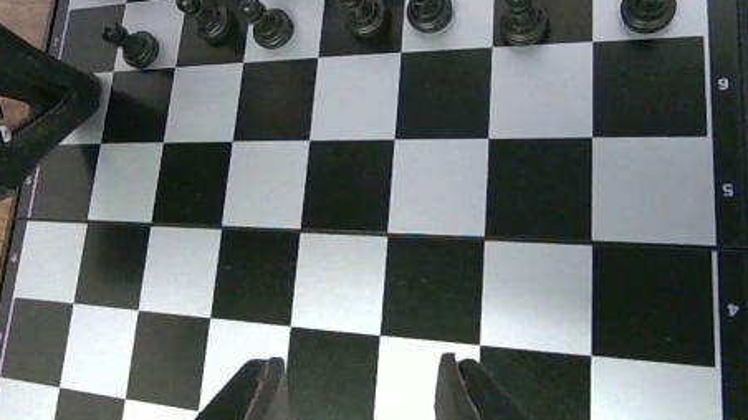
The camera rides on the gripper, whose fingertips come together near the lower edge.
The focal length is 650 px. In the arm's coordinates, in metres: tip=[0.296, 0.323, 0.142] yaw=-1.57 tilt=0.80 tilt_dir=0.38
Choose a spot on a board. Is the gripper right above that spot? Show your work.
Board: pixel (336, 204)
Going straight down, the gripper lands at: (489, 380)
Error right in the image ≈ -0.048 m
Error up in the image ≈ 0.057 m
Image right, in the arm's axes = (cos(yaw), sin(yaw)) = (cos(-1.57), sin(-1.57)) = (0.001, -1.000)
Image up, in the arm's axes = (-sin(yaw), cos(yaw)) = (1.000, 0.001)
Move = error right × image right + error up × image up = -0.048 × (0.001, -1.000) + 0.057 × (1.000, 0.001) = (0.057, 0.048) m
Target = tip + move = (0.296, 0.323) + (0.057, 0.048) = (0.353, 0.371) m
Length of the move = √(0.057² + 0.048²) = 0.075 m
Lined up (within 0.02 m)? 0.075 ≥ 0.02, so no
